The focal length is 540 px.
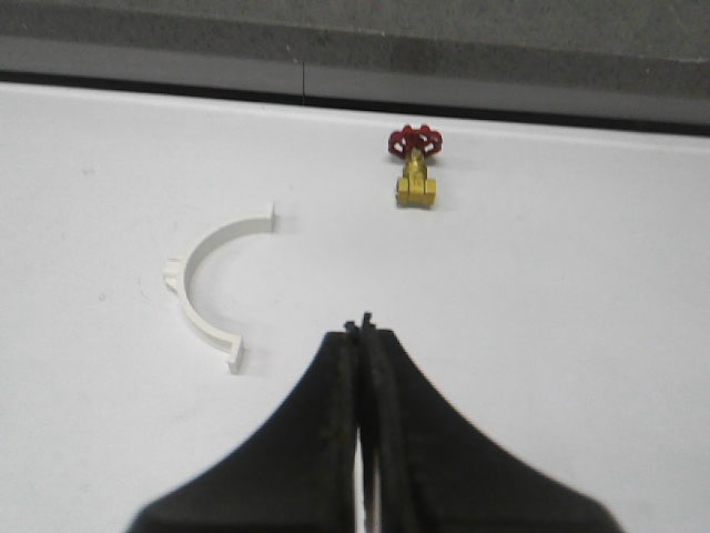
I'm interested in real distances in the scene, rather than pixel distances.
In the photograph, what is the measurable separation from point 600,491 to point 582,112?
0.388 m

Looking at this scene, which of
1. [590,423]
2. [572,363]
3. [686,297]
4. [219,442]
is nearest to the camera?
[219,442]

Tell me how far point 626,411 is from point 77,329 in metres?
0.405

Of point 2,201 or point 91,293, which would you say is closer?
point 91,293

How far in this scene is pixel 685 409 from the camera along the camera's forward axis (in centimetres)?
39.8

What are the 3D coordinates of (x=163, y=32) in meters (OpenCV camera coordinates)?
(-0.182, -0.197, 0.518)

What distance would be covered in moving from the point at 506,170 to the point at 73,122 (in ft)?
1.410

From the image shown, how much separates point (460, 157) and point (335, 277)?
195 mm

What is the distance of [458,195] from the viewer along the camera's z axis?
517 millimetres

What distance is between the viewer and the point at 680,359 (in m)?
0.422

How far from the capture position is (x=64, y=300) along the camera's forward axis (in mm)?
419

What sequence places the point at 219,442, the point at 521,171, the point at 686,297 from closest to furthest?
the point at 219,442 < the point at 686,297 < the point at 521,171

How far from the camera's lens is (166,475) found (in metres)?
0.348

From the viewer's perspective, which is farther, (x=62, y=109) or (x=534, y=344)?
(x=62, y=109)

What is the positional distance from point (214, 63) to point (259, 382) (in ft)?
1.084

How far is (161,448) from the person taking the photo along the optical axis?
0.359 m

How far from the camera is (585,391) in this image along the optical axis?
1.321 ft

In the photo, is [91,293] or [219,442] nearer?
[219,442]

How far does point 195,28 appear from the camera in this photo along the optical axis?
511mm

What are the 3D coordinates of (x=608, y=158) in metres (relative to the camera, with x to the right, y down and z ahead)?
(0.259, -0.086, 0.562)

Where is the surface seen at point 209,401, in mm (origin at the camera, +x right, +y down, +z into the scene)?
(-102, 111, 380)

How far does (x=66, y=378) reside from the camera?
0.382m

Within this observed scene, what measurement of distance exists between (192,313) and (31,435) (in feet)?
0.410
